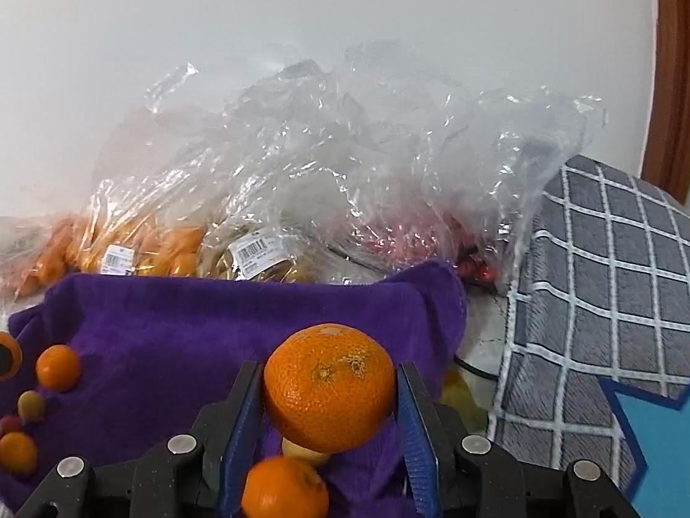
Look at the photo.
Planning a pinch grasp on the dimpled mandarin: how wide is it?
Answer: Around 1.5 inches
